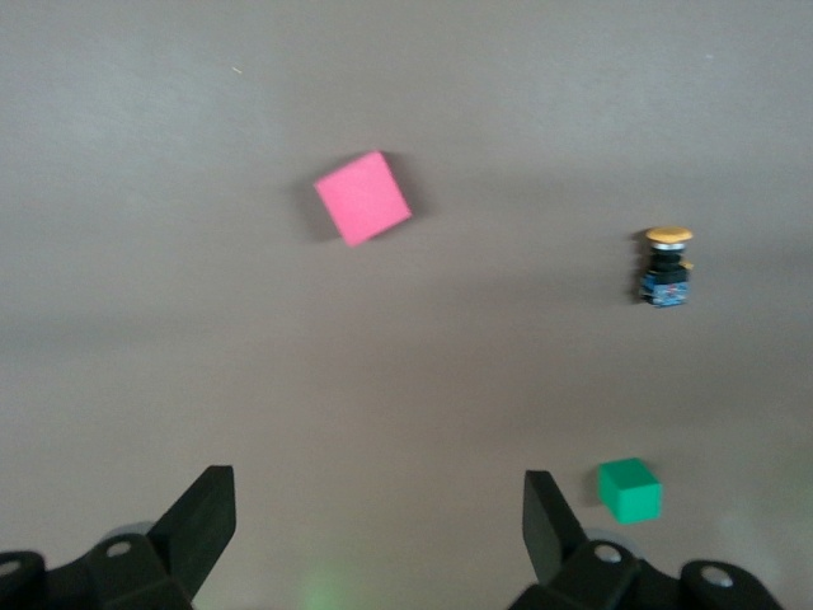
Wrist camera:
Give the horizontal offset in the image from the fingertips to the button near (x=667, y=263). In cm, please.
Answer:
right by 26.8 cm
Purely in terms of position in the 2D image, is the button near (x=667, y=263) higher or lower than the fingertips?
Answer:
higher
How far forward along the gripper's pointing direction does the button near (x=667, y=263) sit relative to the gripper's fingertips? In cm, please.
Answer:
33.6 cm
